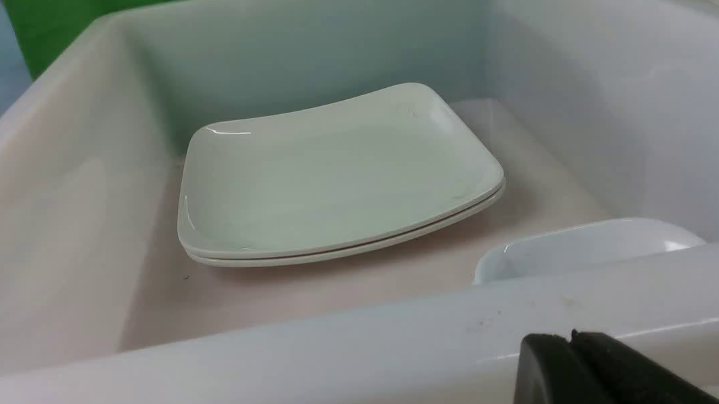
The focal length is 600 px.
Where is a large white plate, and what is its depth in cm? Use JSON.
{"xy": [323, 178], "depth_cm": 48.2}
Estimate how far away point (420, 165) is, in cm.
47.4
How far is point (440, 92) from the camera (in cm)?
60.5
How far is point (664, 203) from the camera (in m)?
0.351
